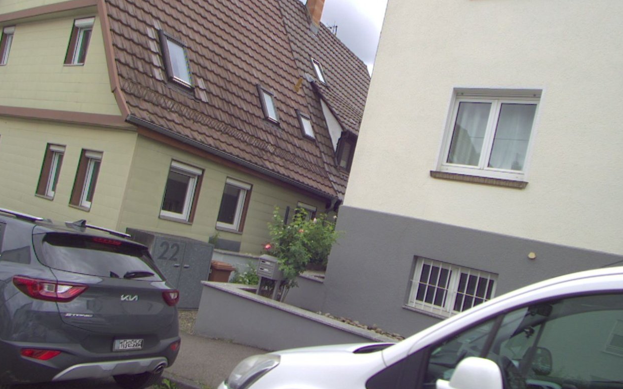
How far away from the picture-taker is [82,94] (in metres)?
10.7

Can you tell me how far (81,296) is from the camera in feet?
12.3

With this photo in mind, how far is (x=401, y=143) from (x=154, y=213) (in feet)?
16.1

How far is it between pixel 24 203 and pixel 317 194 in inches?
274

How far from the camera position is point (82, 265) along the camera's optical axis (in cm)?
532

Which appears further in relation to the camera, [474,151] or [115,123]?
[115,123]

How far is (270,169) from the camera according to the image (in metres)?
12.1

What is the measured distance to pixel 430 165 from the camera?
811cm

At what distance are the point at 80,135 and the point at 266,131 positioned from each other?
173 inches

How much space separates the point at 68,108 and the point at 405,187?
7.38m

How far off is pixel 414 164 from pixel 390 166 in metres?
0.44

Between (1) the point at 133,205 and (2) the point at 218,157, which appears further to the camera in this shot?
(2) the point at 218,157

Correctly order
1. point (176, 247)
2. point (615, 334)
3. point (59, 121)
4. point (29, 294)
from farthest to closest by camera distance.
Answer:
1. point (59, 121)
2. point (176, 247)
3. point (29, 294)
4. point (615, 334)

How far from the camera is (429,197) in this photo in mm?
8016

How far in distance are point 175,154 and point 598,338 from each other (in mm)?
9146

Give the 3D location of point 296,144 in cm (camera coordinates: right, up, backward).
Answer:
(-41, 133, -1412)

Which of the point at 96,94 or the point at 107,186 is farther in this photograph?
the point at 96,94

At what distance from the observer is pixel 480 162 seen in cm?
816

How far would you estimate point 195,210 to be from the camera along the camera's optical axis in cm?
1064

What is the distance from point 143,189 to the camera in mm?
9553

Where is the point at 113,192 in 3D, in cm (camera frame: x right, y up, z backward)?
(-371, 3, -950)

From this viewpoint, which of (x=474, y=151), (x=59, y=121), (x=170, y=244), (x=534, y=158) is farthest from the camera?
(x=59, y=121)

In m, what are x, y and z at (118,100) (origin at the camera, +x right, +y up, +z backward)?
(-3.45, 1.60, -9.20)
